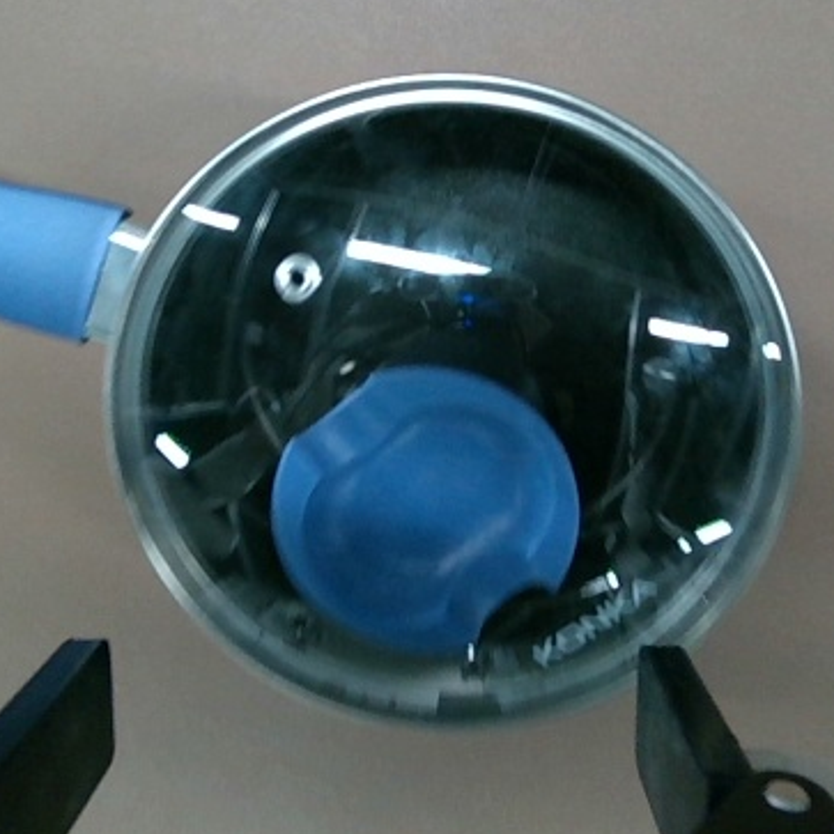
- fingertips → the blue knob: 0.03 m
